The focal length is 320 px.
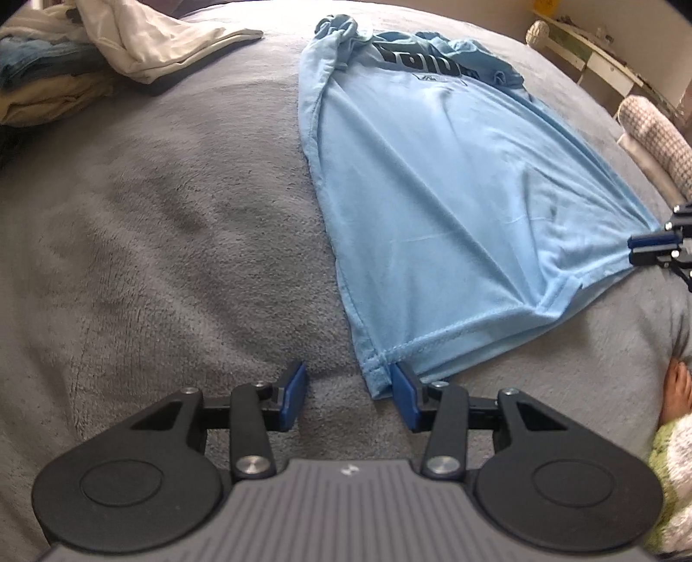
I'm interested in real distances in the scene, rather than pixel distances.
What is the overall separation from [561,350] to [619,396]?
0.074m

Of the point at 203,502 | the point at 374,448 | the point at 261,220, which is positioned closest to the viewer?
the point at 203,502

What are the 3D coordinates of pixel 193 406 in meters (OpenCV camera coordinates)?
(-0.045, 0.032, 0.080)

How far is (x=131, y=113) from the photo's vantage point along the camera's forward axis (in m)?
0.233

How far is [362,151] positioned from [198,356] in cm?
18.4

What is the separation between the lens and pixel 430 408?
0.313 feet

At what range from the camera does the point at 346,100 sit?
0.260 m

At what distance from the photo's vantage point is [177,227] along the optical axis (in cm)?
17.6

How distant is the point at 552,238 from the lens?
0.227 metres

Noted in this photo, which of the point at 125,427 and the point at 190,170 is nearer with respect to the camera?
the point at 125,427

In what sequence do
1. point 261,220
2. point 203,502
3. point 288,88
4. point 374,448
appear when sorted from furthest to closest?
point 288,88
point 261,220
point 374,448
point 203,502

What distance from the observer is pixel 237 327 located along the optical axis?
15.6 centimetres

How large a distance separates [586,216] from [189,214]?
13.69 inches

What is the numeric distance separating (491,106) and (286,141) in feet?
0.885

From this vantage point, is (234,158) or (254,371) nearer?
(254,371)

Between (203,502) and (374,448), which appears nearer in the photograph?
(203,502)

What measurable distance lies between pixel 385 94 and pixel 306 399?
296 millimetres

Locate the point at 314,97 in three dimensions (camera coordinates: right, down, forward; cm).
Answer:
(-3.3, -17.4, 24.9)

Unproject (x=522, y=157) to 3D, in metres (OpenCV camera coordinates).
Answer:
(0.175, -0.140, 0.278)

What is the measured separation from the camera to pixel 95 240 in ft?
0.529

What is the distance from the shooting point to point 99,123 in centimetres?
22.4

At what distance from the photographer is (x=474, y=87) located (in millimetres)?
350

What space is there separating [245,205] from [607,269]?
30.3 cm
